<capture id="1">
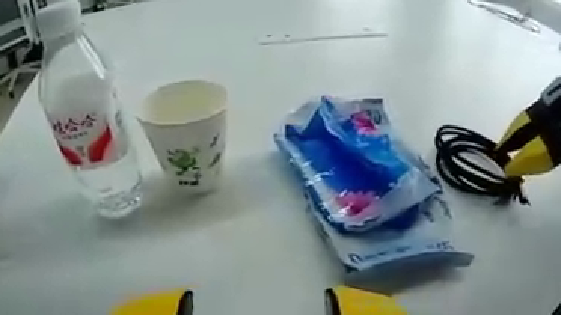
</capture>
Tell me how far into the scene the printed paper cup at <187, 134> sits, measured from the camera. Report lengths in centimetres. About 22.6 cm.
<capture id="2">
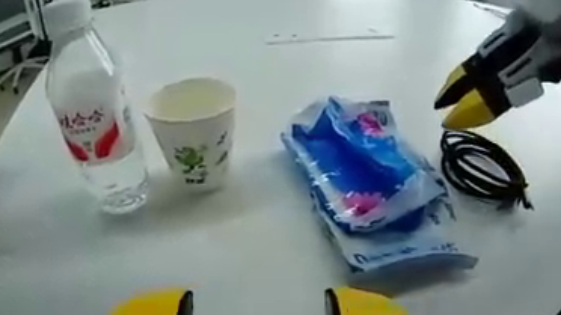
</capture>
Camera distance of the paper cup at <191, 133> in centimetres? 22.6 cm.
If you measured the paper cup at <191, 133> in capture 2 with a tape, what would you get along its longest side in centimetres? Around 9.3 cm, longest side.
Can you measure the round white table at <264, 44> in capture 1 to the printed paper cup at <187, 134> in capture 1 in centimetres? About 38.7 cm.
